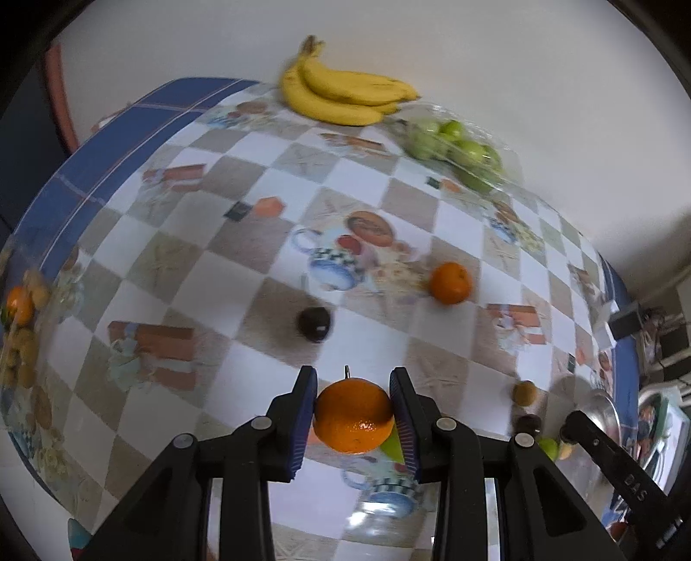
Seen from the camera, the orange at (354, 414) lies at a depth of 10 cm.
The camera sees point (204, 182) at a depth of 24 cm.
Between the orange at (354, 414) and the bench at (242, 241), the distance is 19 cm.
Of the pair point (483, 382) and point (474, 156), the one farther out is point (474, 156).
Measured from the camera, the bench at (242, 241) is 23 cm away.
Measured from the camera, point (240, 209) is 24 cm away.
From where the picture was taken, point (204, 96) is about 32 cm away.
